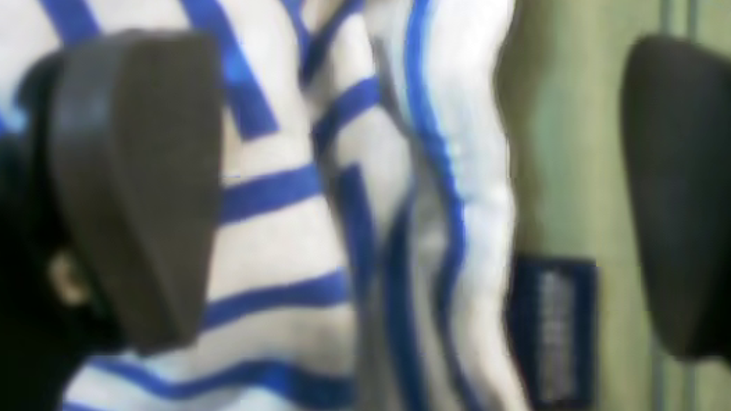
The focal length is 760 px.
Prompt: The dark blue tag at pixel 551,332: how wide? [centimeters] No need to be exact.
Response: approximately 2 centimetres

Prompt: What's the real length of the dark blue tag at pixel 551,332, longest dimension? [centimeters] No need to be exact.
Response: approximately 3 centimetres

